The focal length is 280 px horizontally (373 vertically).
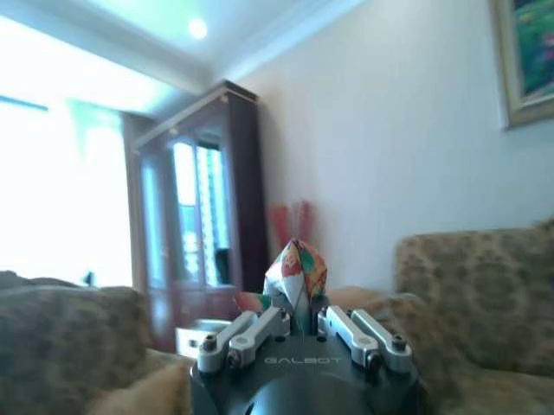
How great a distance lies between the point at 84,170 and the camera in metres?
2.887

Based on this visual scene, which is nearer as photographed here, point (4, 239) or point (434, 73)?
point (434, 73)

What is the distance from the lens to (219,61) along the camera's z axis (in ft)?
9.580

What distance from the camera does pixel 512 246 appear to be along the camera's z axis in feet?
4.444

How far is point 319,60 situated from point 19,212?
9.223 feet

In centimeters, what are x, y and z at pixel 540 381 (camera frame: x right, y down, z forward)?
(108.6, 53.5, 117.8)

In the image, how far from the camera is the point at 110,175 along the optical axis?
10.111 feet

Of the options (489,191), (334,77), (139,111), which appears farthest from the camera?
(139,111)

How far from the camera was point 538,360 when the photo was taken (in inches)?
48.13

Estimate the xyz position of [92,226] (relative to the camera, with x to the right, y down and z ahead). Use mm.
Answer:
(-1968, 113, 2907)

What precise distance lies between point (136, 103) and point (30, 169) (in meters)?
1.057

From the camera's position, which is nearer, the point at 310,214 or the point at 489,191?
the point at 489,191

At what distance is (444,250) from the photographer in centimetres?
151.2

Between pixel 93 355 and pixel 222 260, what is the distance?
4.264 feet

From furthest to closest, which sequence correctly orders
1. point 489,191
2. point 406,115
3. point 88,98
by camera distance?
point 88,98 > point 406,115 > point 489,191

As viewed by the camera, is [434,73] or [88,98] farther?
[88,98]

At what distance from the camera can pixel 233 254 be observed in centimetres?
226.7

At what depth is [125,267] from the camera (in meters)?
3.132

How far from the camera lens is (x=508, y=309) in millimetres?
1309

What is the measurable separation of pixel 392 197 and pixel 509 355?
91.1 centimetres

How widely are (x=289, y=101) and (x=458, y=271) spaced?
5.279ft

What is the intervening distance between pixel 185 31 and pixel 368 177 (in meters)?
1.885

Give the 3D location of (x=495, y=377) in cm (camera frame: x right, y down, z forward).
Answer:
(94.4, 54.9, 123.2)
